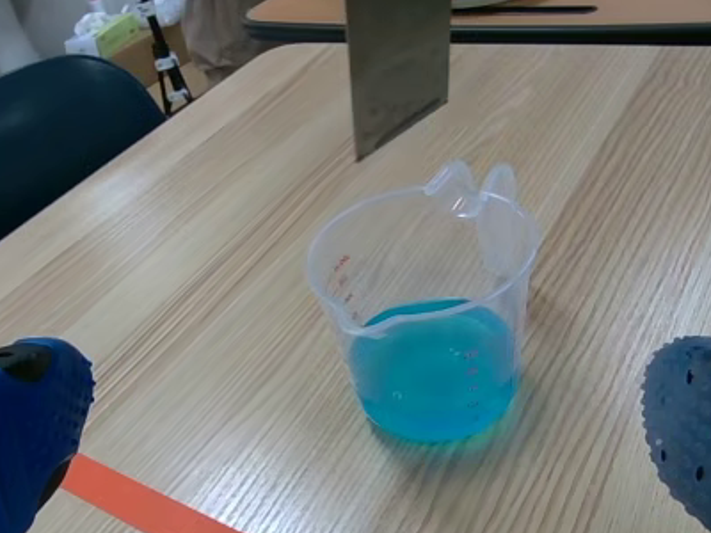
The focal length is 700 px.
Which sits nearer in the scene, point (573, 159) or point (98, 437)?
point (98, 437)

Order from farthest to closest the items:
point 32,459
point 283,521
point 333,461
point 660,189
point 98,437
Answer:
point 660,189 > point 98,437 > point 333,461 > point 283,521 > point 32,459

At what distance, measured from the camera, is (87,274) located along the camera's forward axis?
0.484 m

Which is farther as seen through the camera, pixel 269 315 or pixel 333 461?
pixel 269 315

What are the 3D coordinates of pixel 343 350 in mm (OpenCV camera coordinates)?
(-5, 36, 297)

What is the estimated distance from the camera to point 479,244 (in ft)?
1.074

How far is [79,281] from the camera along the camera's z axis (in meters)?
0.477

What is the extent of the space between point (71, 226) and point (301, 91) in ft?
0.829

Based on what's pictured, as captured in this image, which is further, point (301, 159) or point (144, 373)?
point (301, 159)

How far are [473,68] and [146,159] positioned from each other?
0.299 meters

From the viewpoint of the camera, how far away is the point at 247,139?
611 mm

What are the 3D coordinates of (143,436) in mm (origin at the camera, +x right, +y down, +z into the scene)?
(-109, 87, 347)

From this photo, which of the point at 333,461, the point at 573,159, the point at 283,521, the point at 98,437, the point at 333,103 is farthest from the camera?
the point at 333,103

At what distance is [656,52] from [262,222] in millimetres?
355

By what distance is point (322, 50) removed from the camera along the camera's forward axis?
75.2cm

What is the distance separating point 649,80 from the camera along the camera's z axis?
0.561 metres

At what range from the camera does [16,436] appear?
88 mm

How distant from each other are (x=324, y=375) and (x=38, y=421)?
0.271 m

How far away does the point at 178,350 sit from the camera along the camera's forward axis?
0.397 m

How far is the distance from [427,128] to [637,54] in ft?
0.623

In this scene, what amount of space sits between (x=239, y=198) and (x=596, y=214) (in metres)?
0.253

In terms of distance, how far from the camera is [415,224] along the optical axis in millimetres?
329

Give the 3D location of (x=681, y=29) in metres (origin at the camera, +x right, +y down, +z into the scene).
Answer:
(0.272, -0.198, 0.623)
